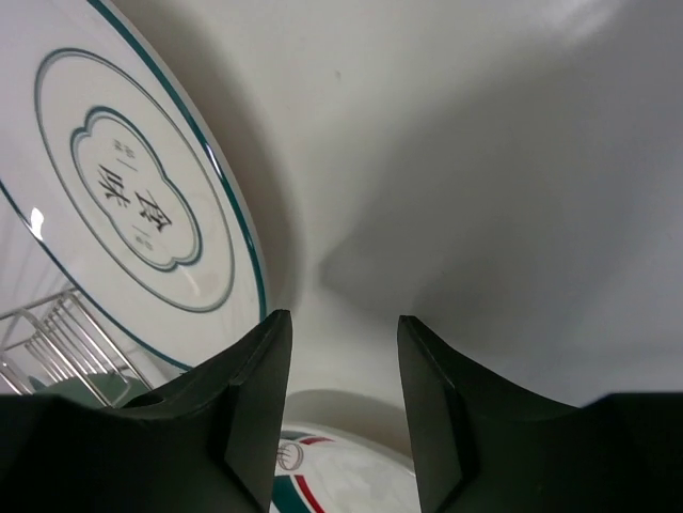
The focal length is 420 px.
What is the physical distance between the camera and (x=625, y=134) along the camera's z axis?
0.288 ft

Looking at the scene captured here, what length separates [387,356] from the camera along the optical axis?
0.17m

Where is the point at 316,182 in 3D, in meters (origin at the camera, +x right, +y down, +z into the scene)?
(-0.011, -0.027, 0.141)

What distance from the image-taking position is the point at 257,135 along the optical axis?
0.14m

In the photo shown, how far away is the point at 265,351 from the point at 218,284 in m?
0.12

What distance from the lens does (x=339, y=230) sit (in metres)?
0.15

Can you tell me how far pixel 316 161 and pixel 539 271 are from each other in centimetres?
7.5

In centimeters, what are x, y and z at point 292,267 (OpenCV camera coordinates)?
(-2.3, 0.3, 17.2)

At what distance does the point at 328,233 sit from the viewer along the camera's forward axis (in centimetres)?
15.1

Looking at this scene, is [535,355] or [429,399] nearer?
[429,399]

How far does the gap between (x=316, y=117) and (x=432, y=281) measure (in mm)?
63

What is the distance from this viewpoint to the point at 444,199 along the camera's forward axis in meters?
0.12

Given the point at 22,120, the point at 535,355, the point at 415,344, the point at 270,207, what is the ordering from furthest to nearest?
the point at 22,120 > the point at 270,207 > the point at 535,355 > the point at 415,344

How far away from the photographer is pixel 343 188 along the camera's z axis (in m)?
0.14

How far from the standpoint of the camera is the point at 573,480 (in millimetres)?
39

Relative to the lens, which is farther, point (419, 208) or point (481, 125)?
point (419, 208)

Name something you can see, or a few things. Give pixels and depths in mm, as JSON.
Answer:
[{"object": "white plate", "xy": [128, 203], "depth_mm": 215}]

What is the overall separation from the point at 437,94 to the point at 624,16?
0.131ft
